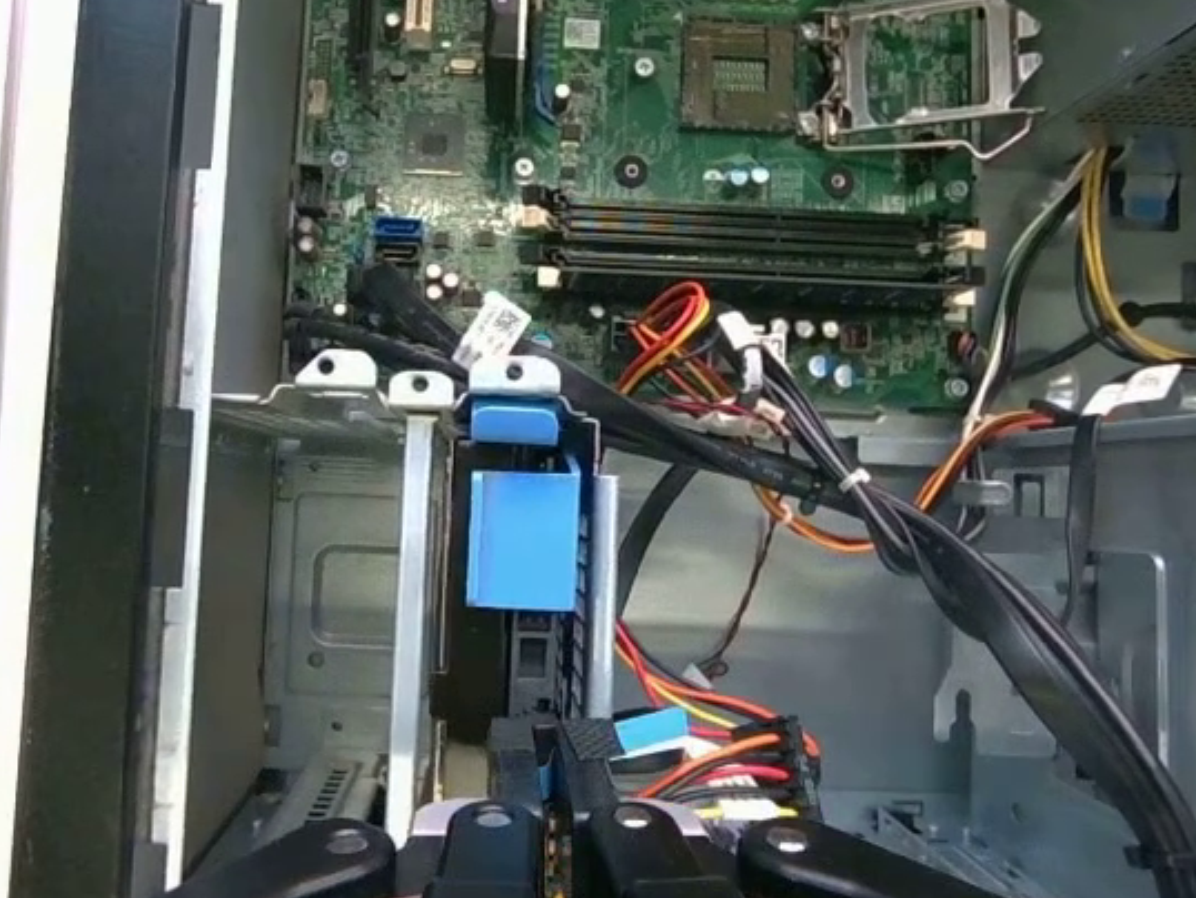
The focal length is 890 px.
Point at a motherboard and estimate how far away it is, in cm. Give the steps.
Location: (587, 98)
Endpoints: (299, 145), (954, 145)
Span in the image = 954 − 299 = 655 px
Real span ≈ 22.9 cm
Depth = focal length × real span / span in the image = 890 × 22.9 / 655 = 31.1 cm
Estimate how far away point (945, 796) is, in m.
0.317
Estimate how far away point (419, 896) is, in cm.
10.1
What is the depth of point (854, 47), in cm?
31.7
